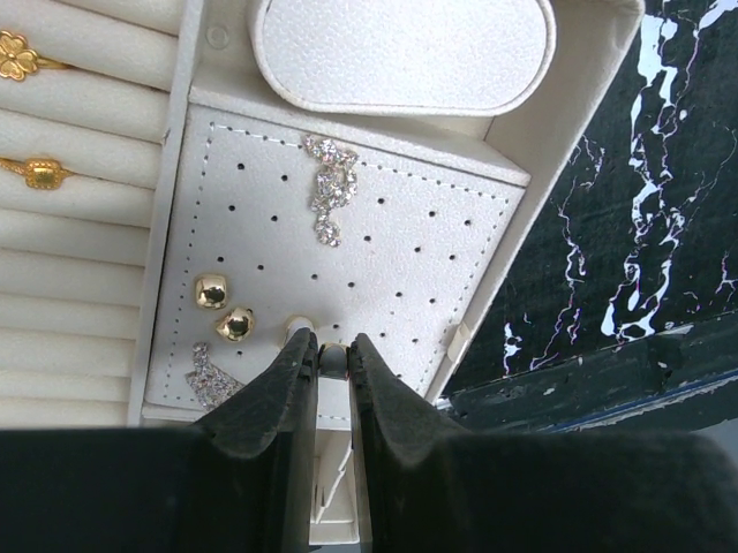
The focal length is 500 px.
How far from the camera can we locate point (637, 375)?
34.8 centimetres

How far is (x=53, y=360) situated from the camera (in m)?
0.151

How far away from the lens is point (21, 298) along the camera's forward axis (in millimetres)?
139

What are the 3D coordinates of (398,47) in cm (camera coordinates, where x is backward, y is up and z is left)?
(-11.4, 5.2, -0.6)

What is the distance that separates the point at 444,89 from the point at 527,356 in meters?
0.226

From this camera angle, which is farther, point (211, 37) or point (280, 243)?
point (280, 243)

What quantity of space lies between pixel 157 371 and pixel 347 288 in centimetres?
6.7

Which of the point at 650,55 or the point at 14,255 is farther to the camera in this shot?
the point at 650,55

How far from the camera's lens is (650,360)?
13.50 inches

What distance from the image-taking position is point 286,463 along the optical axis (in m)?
0.063

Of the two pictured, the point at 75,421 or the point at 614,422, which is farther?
the point at 614,422

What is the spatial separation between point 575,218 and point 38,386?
0.814ft

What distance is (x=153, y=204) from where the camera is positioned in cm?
12.9

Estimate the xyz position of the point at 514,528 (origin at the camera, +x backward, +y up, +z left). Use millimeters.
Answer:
(-30, -15, -9)

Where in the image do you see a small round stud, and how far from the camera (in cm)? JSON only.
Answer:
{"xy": [331, 360], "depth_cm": 13.8}

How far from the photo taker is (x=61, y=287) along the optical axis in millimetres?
140

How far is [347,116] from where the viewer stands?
0.131m

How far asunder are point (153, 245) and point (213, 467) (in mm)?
109
